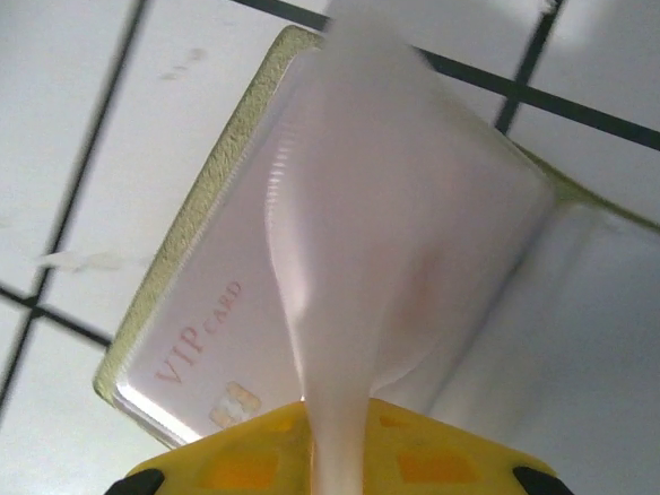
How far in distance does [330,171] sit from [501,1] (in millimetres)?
58

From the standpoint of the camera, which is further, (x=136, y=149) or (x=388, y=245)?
(x=136, y=149)

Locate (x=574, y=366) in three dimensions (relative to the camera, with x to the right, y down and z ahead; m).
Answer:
(0.057, 0.028, 0.104)

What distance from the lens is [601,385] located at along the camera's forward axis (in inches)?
4.03

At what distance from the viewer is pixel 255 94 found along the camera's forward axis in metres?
0.114

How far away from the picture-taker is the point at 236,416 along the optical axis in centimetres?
10.1

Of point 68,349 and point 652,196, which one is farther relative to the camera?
point 68,349

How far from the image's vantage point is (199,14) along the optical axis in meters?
0.118

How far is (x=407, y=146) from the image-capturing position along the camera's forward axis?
10.0cm

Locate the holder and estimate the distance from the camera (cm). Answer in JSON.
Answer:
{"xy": [196, 207], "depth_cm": 11.6}

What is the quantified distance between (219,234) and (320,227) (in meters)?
0.025

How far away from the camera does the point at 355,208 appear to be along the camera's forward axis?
101 mm

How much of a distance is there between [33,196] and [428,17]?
117 millimetres

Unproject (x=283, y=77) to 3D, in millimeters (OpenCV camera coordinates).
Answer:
(-11, -41, 108)

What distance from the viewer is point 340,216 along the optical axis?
102 mm

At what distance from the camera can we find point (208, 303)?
0.105m

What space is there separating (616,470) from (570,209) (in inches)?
2.41
